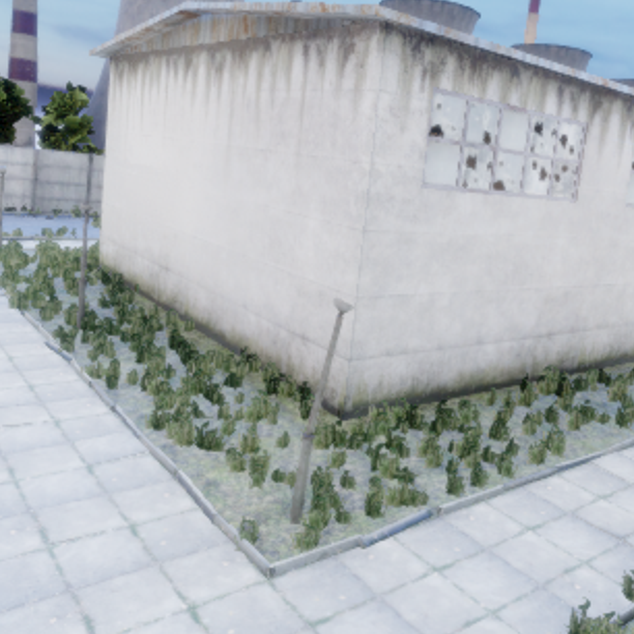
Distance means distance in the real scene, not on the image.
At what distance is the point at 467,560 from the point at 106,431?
6.88 metres

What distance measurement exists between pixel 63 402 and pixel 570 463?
9.87 metres

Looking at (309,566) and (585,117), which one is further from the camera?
(585,117)

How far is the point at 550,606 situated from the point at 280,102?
1178 cm

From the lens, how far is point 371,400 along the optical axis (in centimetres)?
1432

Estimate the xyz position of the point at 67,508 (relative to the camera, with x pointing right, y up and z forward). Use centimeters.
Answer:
(-339, -262, 1029)

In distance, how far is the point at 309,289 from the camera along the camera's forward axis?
582 inches

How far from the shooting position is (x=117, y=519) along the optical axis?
1011cm

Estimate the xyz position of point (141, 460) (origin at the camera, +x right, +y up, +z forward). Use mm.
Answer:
(-2782, -2310, 11851)

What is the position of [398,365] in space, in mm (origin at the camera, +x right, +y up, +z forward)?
(1844, -1019, 14503)

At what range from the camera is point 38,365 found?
16.0 metres

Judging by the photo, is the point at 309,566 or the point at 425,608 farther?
the point at 309,566

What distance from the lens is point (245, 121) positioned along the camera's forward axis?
1688 cm

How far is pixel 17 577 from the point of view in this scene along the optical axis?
8.83 m

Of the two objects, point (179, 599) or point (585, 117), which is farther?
point (585, 117)

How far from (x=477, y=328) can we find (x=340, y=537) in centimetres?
733

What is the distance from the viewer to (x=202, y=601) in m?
8.46

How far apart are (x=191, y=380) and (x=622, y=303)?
41.4 ft

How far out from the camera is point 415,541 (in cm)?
983

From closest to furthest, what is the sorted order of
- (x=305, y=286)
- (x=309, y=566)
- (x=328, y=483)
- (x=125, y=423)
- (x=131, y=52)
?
(x=309, y=566) → (x=328, y=483) → (x=125, y=423) → (x=305, y=286) → (x=131, y=52)

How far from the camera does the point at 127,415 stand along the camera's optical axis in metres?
13.6

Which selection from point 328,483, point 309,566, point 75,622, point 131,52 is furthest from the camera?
point 131,52

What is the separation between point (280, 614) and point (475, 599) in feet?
8.00
